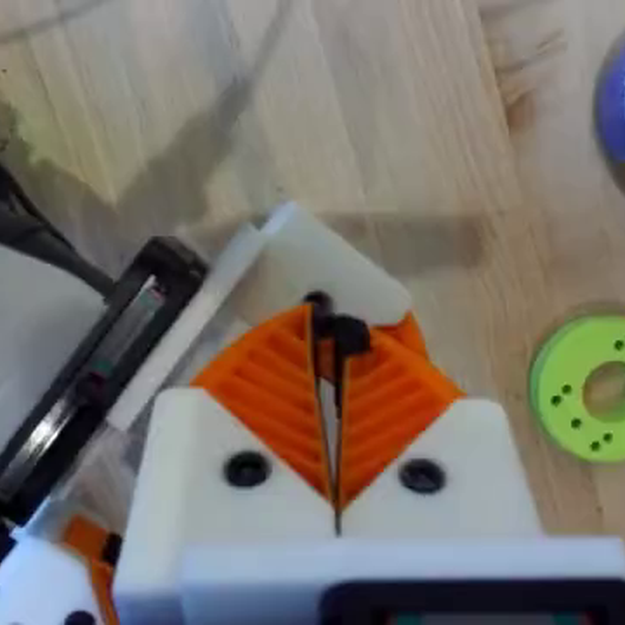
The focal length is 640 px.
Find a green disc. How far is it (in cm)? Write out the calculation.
Location: (613, 434)
Edge pixels: (607, 316), (607, 460)
Size in the image = 460 − 316 = 144 px
Physical size ≈ 8.7 cm
Depth = focal length × physical size / size in the image = 640 × 8.7 / 144 = 38.7 cm
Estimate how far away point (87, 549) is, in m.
0.213
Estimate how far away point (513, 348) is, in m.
0.389
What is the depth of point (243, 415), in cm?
15.6
